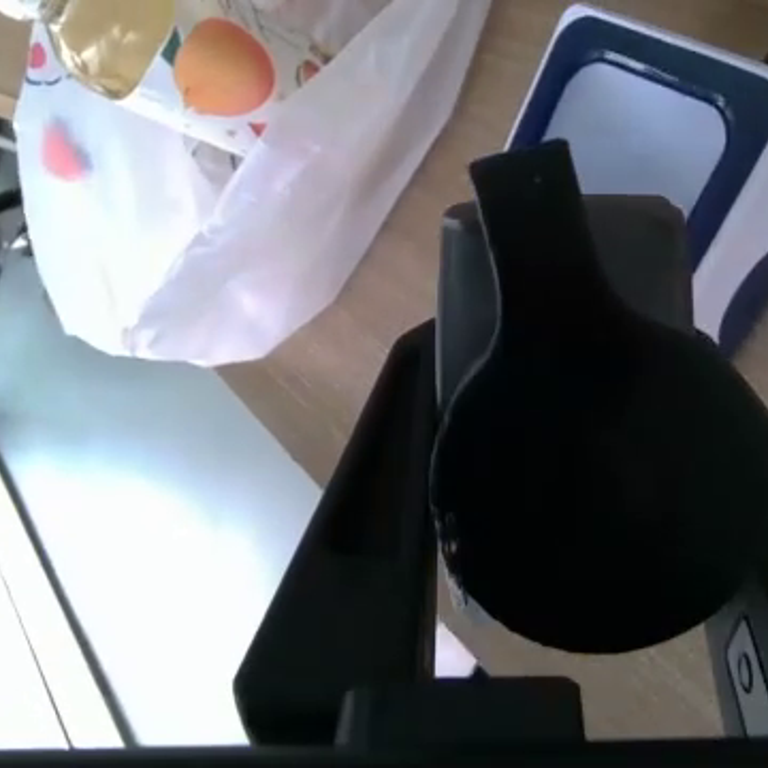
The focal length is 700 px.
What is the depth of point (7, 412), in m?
2.383
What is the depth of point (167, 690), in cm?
163.9
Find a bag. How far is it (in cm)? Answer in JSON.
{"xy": [199, 252], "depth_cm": 30.2}
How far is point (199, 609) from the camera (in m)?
1.618
